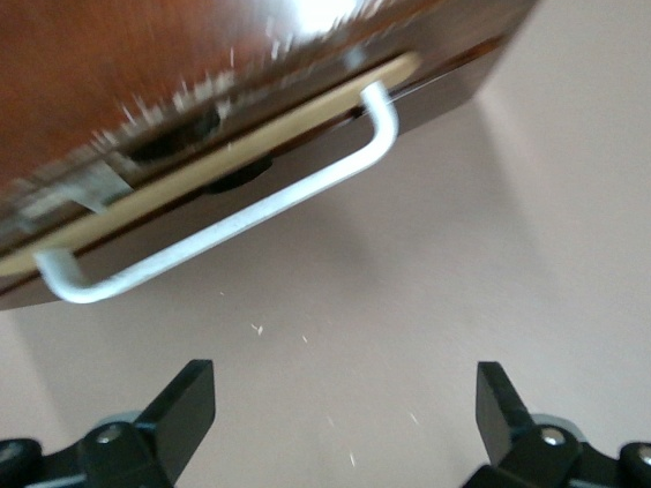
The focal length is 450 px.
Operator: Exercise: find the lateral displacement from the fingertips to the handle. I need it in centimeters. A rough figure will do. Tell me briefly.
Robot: Roughly 12 cm to the left.
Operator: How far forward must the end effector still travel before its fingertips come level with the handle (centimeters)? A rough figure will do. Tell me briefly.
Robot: Approximately 3 cm.
